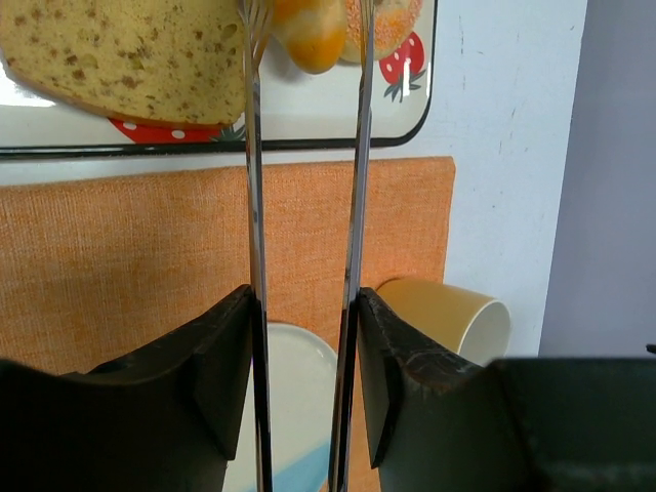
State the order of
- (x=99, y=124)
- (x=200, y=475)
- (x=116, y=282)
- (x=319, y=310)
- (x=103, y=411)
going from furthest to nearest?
1. (x=319, y=310)
2. (x=116, y=282)
3. (x=99, y=124)
4. (x=200, y=475)
5. (x=103, y=411)

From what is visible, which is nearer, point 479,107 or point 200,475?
point 200,475

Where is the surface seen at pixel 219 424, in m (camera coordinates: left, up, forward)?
(0.026, -0.045, 0.104)

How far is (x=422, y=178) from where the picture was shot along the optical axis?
1.176 ft

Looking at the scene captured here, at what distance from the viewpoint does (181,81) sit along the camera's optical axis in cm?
20.7

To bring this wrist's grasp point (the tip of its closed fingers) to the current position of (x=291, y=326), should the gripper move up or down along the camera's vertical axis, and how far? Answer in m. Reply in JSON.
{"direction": "down", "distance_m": 0.041}

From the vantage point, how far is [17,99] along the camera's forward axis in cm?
18.5

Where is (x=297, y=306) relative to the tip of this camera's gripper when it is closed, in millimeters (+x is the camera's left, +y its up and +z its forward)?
(12, -28, 166)

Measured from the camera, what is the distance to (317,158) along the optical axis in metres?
0.299

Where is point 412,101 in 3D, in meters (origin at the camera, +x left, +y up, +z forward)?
(-0.080, 0.128, 0.346)

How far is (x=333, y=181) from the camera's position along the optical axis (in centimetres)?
30.8

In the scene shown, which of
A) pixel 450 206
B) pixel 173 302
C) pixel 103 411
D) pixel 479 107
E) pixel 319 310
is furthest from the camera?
pixel 479 107

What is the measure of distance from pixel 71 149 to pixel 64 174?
16mm

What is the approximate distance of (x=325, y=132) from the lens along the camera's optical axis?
30.1 centimetres

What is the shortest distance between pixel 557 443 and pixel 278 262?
0.882 feet

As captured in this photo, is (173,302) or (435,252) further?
(435,252)

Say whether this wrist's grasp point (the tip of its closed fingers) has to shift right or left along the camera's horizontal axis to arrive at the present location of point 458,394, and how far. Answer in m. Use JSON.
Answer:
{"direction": "right", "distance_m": 0.020}

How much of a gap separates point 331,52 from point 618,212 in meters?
0.573

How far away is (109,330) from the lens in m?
0.230

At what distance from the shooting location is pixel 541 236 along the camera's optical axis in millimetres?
579

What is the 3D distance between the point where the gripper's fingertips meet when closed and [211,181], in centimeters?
13.1

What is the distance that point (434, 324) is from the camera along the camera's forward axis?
1.015 ft

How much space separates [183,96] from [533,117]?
17.60 inches

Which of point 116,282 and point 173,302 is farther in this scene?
point 173,302

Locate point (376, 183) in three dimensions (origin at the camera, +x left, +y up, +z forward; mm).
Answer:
(-46, 54, 331)

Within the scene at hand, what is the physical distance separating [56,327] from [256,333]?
14.1 centimetres

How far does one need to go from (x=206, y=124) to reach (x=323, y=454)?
301 millimetres
